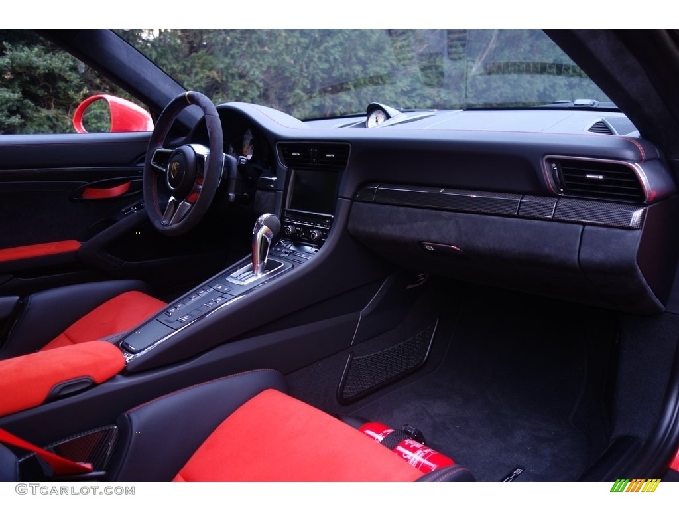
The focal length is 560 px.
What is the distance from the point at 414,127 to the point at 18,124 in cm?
176

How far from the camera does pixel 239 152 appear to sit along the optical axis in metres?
2.48

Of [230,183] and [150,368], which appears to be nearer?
[150,368]

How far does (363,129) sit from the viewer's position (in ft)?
6.59

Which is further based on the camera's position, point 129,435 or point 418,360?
point 418,360

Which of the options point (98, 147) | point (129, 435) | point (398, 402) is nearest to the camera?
point (129, 435)

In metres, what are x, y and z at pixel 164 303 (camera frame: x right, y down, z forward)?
(-0.73, 0.20, 2.34)

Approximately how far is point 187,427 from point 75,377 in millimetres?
308

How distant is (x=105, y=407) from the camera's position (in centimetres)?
144

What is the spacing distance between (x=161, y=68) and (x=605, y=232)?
197cm

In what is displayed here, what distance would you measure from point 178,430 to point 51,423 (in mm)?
300

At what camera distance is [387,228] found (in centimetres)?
191

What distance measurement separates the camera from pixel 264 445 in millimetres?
1384

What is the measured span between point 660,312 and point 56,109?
2.61 meters

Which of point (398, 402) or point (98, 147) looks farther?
point (98, 147)

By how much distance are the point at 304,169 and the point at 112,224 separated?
1.04 metres

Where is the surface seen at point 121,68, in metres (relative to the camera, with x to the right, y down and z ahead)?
(-0.92, -0.78, 2.35)

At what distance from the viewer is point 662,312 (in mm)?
1649

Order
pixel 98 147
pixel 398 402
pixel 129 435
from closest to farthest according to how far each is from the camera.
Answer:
1. pixel 129 435
2. pixel 398 402
3. pixel 98 147

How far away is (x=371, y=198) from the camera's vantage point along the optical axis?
6.42 feet

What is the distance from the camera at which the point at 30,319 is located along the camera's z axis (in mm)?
2066

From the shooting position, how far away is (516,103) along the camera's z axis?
213 cm

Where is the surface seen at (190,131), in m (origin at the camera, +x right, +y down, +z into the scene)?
(-0.62, -0.52, 2.34)
